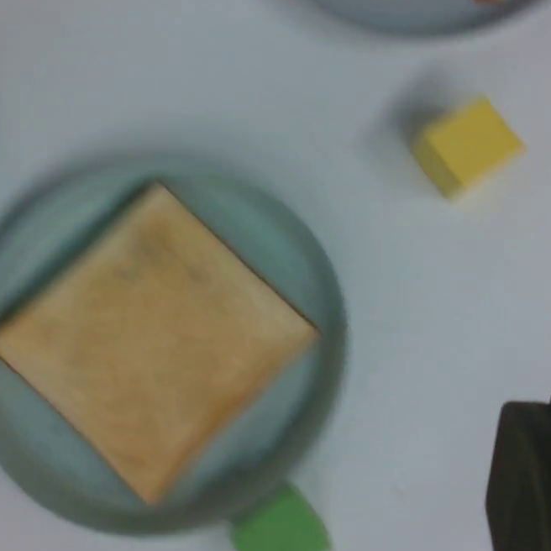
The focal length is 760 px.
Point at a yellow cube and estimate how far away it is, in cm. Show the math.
Position in the image: (466, 145)
Endpoints: (425, 173), (503, 118)
Size in the image = sqrt((503 - 425)^2 + (173 - 118)^2) = 95 px
True size: about 4.4 cm
Depth = focal length * true size / size in the image = 760 * 4.4 / 95 = 35.2 cm
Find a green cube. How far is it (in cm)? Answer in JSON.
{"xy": [280, 532], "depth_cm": 33.8}
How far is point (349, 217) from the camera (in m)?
0.39
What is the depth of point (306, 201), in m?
0.39
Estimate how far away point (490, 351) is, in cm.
37.9
